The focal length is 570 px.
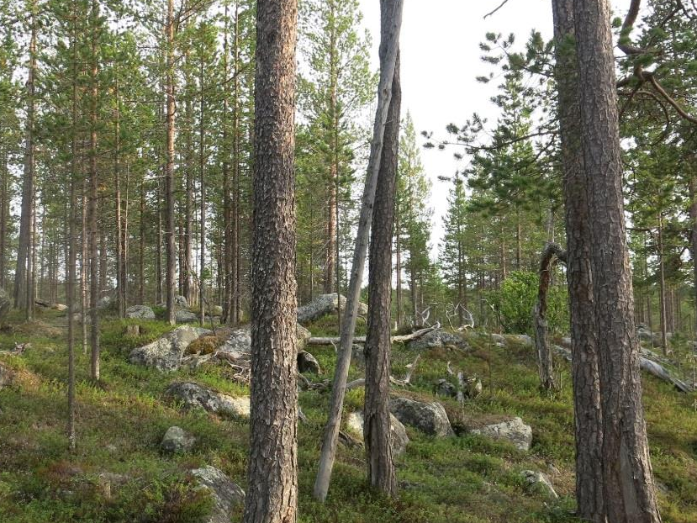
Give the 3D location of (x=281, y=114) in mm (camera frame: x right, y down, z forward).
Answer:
(-891, -1882, 7261)

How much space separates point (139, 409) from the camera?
1352cm

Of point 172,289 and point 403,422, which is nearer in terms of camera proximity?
point 403,422

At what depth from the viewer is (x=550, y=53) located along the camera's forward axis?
10.5 m

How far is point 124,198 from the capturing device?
90.7 ft

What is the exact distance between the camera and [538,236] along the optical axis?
4063 centimetres

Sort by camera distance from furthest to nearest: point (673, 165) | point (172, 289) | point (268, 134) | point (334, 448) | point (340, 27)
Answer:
point (340, 27) > point (172, 289) > point (673, 165) > point (334, 448) > point (268, 134)

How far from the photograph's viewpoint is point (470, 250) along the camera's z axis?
146ft

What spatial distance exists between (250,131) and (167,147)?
239 inches

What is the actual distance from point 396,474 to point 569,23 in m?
8.94

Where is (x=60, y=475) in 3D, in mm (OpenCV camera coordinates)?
(-4902, 3644, 9127)

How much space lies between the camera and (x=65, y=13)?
44.3ft

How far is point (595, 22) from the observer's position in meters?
8.41

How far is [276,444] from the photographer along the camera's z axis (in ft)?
22.6

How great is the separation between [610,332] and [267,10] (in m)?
6.08

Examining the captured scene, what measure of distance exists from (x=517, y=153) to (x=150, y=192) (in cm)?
2749

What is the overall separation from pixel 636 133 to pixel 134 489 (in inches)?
454

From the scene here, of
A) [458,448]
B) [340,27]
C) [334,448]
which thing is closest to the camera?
[334,448]

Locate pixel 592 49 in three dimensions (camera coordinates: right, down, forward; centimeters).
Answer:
(330, -293, 839)

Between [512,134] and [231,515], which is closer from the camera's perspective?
[231,515]

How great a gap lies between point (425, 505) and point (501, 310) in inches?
590

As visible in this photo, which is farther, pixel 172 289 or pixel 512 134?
pixel 172 289

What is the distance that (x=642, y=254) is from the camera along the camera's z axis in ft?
88.7
